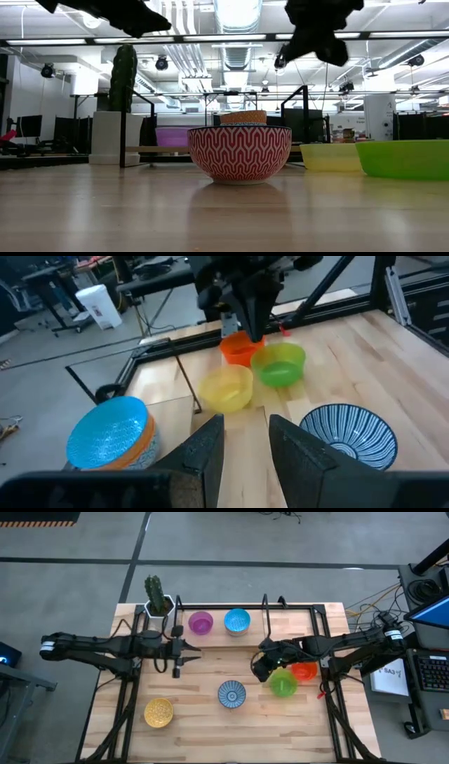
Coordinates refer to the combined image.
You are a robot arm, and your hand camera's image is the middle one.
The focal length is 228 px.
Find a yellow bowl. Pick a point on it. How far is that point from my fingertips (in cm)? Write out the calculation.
Where the fingertips would meet: pixel (247, 424), depth ≈ 11.0 cm
Yellow bowl: pixel (226, 389), depth ≈ 53.0 cm
Ahead = object depth - fingertip depth = 53.0 - 11.0 = 42.0 cm
Right of the fingertips ≈ -1.1 cm
Down from the fingertips ≈ -0.8 cm
Distance = √(ahead² + right² + down²) = √(42.0² + (-1.1)² + (-0.8)²) = 42.0 cm
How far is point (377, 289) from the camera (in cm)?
60.3
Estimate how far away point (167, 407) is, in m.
0.46
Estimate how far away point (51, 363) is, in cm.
332.5
